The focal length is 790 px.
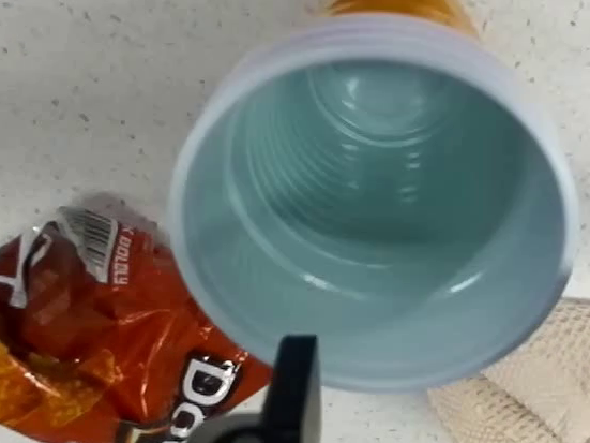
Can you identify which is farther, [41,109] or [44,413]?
[41,109]

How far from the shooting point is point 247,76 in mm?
172

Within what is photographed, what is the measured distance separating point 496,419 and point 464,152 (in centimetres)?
13.8

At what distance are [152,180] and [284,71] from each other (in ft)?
0.587

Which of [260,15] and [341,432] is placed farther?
[341,432]

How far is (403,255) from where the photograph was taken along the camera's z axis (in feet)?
0.749

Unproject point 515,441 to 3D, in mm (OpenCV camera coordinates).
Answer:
(94, 93, 321)

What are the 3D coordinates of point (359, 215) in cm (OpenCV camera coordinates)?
(2.0, -0.2, 24.2)

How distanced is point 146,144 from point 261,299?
0.142 metres

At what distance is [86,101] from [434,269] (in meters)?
0.174

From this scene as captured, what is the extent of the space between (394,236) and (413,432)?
0.184 metres

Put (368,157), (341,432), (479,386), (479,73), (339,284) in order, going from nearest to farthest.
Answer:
1. (479,73)
2. (339,284)
3. (368,157)
4. (479,386)
5. (341,432)

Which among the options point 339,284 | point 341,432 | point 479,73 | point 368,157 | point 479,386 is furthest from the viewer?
point 341,432

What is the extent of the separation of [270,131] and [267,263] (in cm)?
4.1

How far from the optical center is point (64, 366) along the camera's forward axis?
0.993ft

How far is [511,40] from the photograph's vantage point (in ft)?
0.950

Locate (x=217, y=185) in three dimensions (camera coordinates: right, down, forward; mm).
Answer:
(-19, -9, 202)

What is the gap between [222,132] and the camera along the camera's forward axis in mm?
190

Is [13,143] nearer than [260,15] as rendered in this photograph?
No

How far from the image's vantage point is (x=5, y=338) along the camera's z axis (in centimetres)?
29.8

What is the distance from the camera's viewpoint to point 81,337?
0.299m

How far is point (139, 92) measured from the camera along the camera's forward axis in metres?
0.323

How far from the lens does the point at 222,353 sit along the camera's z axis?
323 millimetres
